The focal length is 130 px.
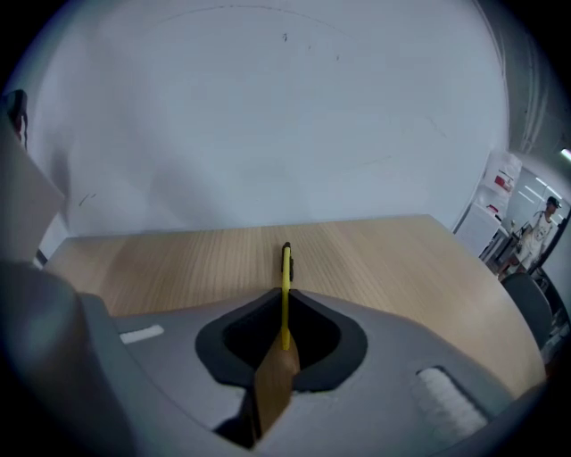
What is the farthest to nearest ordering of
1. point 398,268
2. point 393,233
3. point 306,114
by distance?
point 393,233, point 398,268, point 306,114

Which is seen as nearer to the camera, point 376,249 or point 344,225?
point 376,249

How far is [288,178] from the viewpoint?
0.200 m

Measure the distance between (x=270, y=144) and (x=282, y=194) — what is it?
78 millimetres

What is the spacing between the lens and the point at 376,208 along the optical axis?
273mm

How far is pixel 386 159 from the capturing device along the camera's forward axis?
0.684 ft

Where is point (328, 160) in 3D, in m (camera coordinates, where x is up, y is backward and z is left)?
(0.101, -0.193, -0.066)

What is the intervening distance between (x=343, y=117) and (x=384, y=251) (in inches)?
8.68

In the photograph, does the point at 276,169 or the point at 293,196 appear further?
the point at 293,196

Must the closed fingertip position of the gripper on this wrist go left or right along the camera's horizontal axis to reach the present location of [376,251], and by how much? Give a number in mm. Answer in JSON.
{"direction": "right", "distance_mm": 155}

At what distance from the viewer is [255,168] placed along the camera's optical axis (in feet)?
0.607

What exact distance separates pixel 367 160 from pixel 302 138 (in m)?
0.126

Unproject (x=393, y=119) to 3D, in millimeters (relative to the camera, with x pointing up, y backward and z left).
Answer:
(189, -163, -191)

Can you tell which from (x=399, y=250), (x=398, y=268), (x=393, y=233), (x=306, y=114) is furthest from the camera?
(x=393, y=233)

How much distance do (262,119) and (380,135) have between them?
0.197m

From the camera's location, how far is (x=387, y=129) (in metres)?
0.174

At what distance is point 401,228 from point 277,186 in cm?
28.2

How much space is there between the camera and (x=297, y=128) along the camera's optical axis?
6.21 inches

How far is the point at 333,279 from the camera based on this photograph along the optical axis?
0.163m

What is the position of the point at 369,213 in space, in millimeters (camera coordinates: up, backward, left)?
(26, -277, -189)

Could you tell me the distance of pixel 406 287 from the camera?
142 mm

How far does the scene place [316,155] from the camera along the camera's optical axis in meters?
0.185

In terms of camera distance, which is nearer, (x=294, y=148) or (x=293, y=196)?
(x=294, y=148)

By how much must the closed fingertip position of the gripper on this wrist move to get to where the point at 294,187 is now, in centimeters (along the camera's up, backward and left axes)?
(11.3, -10.5, -2.1)

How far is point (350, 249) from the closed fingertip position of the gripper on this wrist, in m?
0.147

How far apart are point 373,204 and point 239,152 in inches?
11.04
